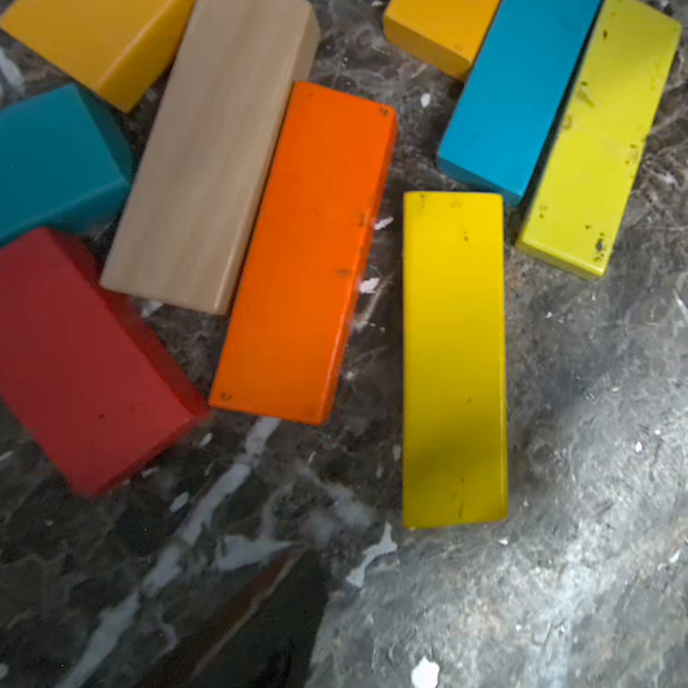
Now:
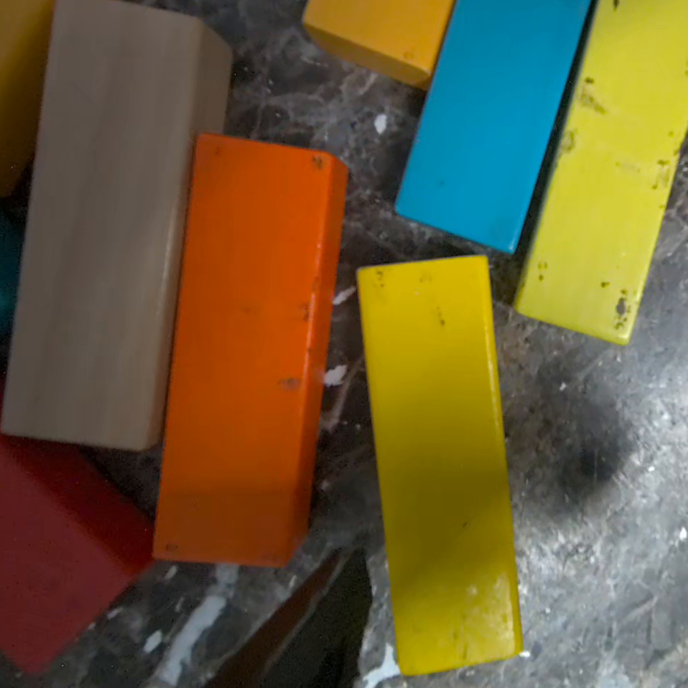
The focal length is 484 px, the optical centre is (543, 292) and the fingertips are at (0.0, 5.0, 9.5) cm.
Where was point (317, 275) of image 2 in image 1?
[372, 194]
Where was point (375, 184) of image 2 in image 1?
[416, 143]
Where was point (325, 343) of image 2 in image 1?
[367, 255]
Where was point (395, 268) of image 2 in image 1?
[434, 194]
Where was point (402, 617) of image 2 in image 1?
[410, 478]
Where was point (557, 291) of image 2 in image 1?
[552, 229]
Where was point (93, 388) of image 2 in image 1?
[183, 259]
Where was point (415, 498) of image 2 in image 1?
[431, 375]
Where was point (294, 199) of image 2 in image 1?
[362, 135]
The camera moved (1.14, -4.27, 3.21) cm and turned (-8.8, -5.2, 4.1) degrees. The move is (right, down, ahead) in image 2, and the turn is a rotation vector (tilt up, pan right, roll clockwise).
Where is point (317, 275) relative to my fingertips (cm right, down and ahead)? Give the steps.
Same point in image 1: (372, 194)
Lens distortion: small
With the camera's turn undone = (372, 194) rotated by (8.8, 5.2, -4.1) degrees = (405, 129)
Disparity in y = 129 − 275 = -146 px
Pixels from centre = 129 − 292 = -163 px
Depth = (focal length × move down − pixels from centre × move ahead) ÷ disparity = (484 × (-4.27) − (-163) × 3.21) ÷ (-146) = (-2066.68 − (-523.23)) ÷ (-146) = -1543.45 ÷ (-146) = 10.6 cm
Right of the camera = (x − centre x) × depth ÷ focal length = (317 − 543) × 10.6 ÷ 484 = -4.9 cm
Down from the camera = (y − centre y) × depth ÷ focal length = (275 − 292) × 10.6 ÷ 484 = -0.4 cm
Offset = (right, down, depth) − fingertips = (-4.9, -0.4, 10.6) − (0.0, 5.0, 9.5) = (-4.9, -5.4, 1.1) cm
If I closed now, would that point be between the fingertips? no
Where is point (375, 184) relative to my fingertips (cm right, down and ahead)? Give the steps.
Same point in image 1: (416, 143)
Lens distortion: small
With the camera's turn undone = (416, 143) rotated by (8.8, 5.2, -4.1) degrees = (443, 70)
Disparity in y = 70 − 184 = -114 px
Pixels from centre = 70 − 292 = -222 px
Depth = (focal length × move down − pixels from centre × move ahead) ÷ disparity = (484 × (-4.27) − (-222) × 3.21) ÷ (-114) = (-2066.68 − (-712.62)) ÷ (-114) = -1354.06 ÷ (-114) = 11.9 cm
Right of the camera ≈ -4.1 cm
Down from the camera ≈ -2.5 cm
Offset = (right, down, depth) − fingertips = (-4.1, -2.5, 11.9) − (0.0, 5.0, 9.5) = (-4.1, -7.5, 2.4) cm
If I closed now, would that point be between the fingertips? no
